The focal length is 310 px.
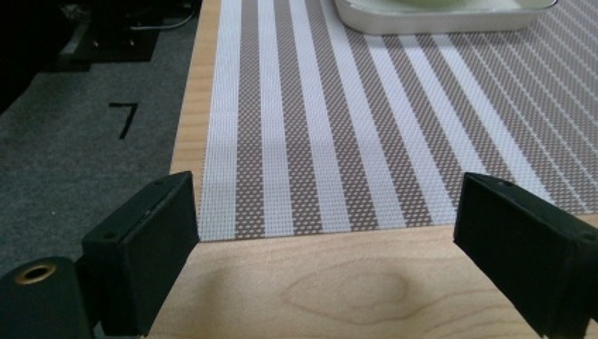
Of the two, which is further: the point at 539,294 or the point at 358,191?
the point at 358,191

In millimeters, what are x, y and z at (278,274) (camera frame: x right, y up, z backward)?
(-7, -38, -110)

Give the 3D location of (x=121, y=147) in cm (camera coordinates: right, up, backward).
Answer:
(-53.8, 6.7, -92.5)

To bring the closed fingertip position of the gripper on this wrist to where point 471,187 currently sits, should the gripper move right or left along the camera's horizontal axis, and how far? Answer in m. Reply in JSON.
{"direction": "right", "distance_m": 0.037}

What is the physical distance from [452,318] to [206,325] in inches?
3.24

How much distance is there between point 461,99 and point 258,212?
0.412ft

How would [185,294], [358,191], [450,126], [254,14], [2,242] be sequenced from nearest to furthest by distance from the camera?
1. [185,294]
2. [358,191]
3. [450,126]
4. [254,14]
5. [2,242]

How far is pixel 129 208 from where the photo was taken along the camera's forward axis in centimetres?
6.9

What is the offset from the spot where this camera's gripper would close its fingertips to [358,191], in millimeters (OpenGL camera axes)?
(16, -2, -17)

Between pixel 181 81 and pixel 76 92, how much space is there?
352mm

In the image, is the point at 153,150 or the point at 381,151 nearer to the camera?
the point at 381,151

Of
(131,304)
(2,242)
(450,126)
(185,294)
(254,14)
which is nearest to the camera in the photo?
(131,304)

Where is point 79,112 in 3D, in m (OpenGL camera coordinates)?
(-0.724, 0.190, -1.002)

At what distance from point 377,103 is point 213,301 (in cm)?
12.1

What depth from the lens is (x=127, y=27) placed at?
1.224 m

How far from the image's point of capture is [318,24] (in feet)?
0.663

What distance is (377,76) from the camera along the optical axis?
17.4 cm

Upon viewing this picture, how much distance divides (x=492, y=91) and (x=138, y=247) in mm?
188

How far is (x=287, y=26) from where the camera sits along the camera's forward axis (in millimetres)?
200

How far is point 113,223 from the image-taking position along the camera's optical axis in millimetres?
63

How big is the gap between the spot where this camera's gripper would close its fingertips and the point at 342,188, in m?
0.020

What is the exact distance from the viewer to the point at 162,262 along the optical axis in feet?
0.232

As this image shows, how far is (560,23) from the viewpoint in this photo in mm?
215

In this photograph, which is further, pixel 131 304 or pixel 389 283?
pixel 389 283

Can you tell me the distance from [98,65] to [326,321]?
4.447ft

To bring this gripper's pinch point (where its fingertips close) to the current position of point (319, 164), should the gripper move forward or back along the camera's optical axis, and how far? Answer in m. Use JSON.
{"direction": "forward", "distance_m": 0.024}

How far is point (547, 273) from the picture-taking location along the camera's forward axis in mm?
63
